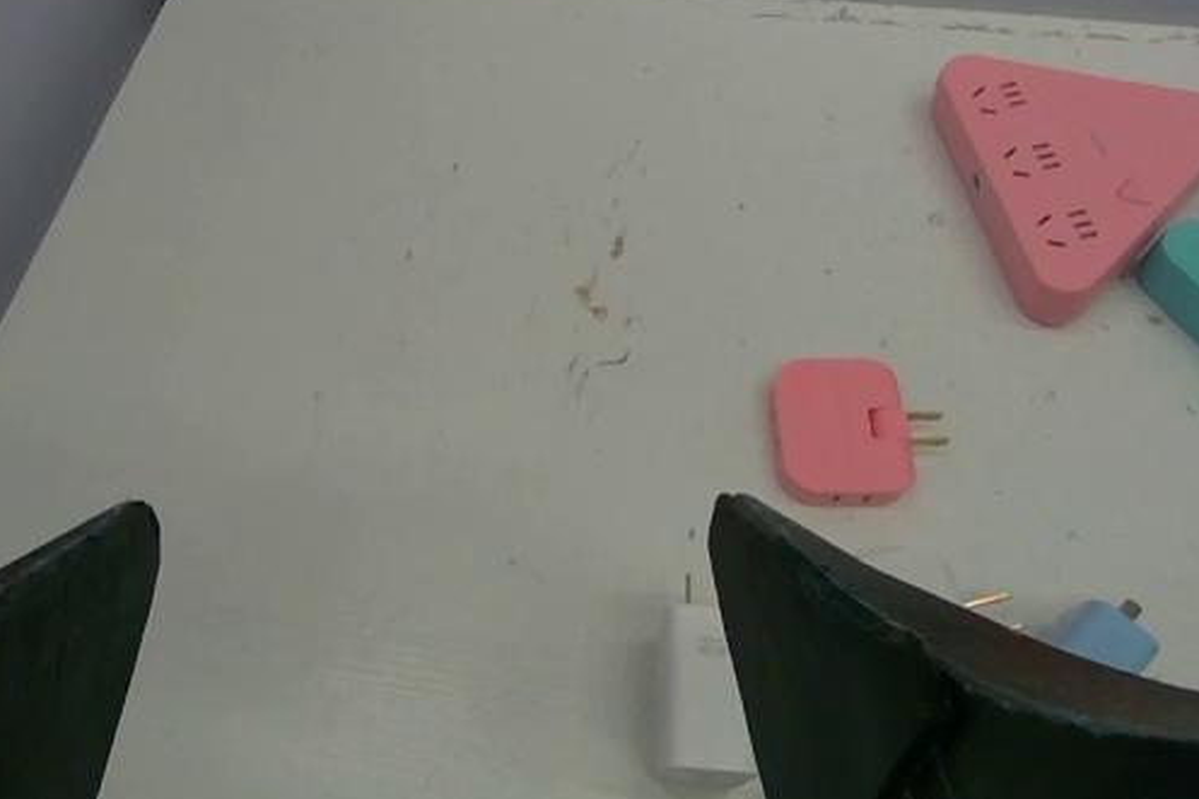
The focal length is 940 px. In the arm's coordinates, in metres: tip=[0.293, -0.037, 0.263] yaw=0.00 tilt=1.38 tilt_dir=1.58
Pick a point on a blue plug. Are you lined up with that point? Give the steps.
Blue plug: at (1103, 631)
Going straight down, the gripper lands at: (511, 755)
Error right in the picture ≈ 0.214 m
Error up in the picture ≈ 0.031 m
Picture right, in the arm's axes = (cos(yaw), sin(yaw)) = (cos(0.00), sin(0.00)) = (1.000, 0.000)
Picture up, in the arm's axes = (-sin(yaw), cos(yaw)) = (0.000, 1.000)
Move = error right × picture right + error up × picture up = 0.214 × (1.000, 0.000) + 0.031 × (0.000, 1.000) = (0.214, 0.031) m
New position = tip + move = (0.293, -0.037) + (0.214, 0.031) = (0.507, -0.006) m
Length of the move = √(0.214² + 0.031²) = 0.216 m
Lined up (within 0.02 m)? 0.216 ≥ 0.02, so no
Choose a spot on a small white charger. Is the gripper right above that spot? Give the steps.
Small white charger: at (700, 737)
Going straight down, the gripper lands at: (511, 755)
Error right in the picture ≈ 0.065 m
Error up in the picture ≈ -0.003 m
Picture right, in the arm's axes = (cos(yaw), sin(yaw)) = (cos(0.00), sin(0.00)) = (1.000, 0.000)
Picture up, in the arm's axes = (-sin(yaw), cos(yaw)) = (0.000, 1.000)
Move = error right × picture right + error up × picture up = 0.065 × (1.000, 0.000) + (-0.003) × (0.000, 1.000) = (0.065, -0.003) m
New position = tip + move = (0.293, -0.037) + (0.065, -0.003) = (0.358, -0.040) m
Length of the move = √(0.065² + (-0.003)²) = 0.065 m
Lined up (within 0.02 m)? 0.065 ≥ 0.02, so no
